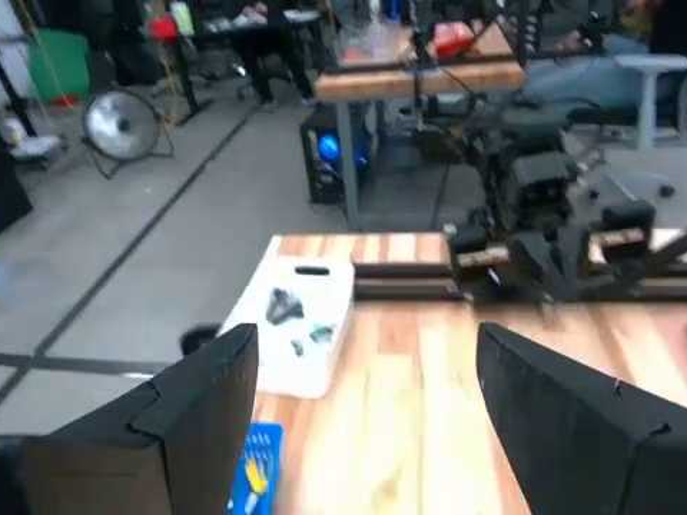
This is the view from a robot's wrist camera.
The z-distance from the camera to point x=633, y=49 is 187 centimeters.
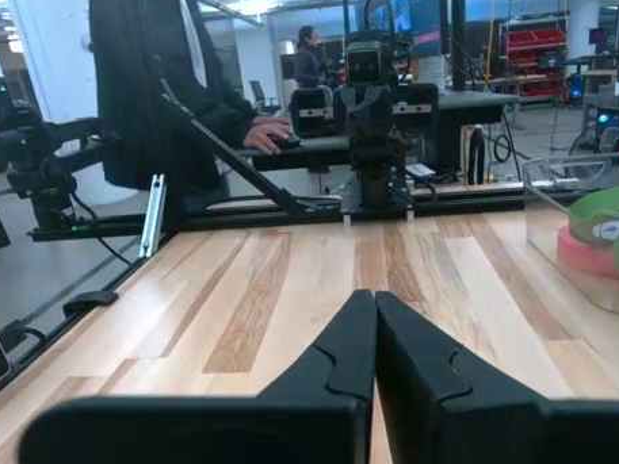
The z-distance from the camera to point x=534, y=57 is 463 centimeters.
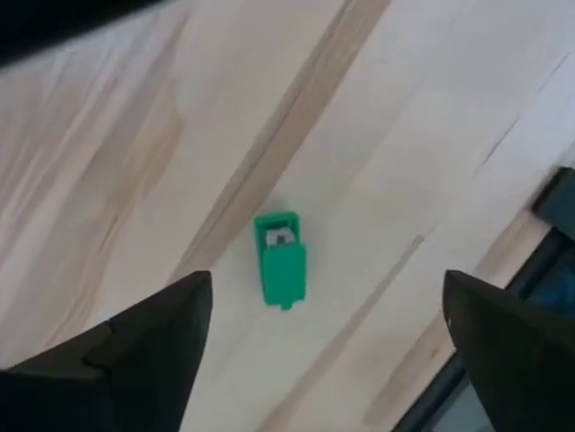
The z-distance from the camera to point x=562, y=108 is 18 centimeters.
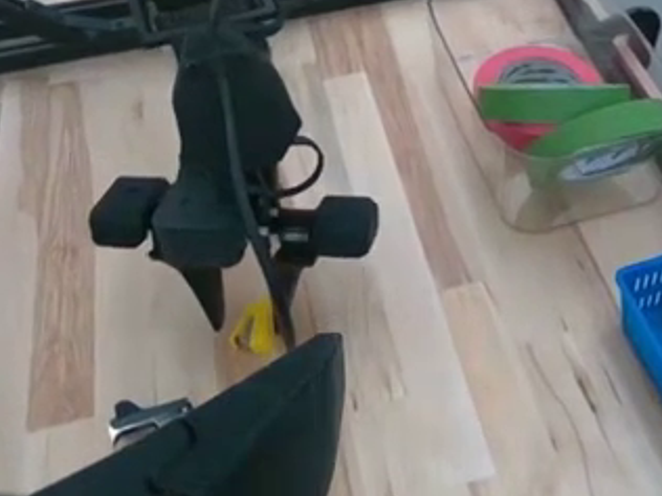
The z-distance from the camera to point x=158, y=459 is 7 centimeters.
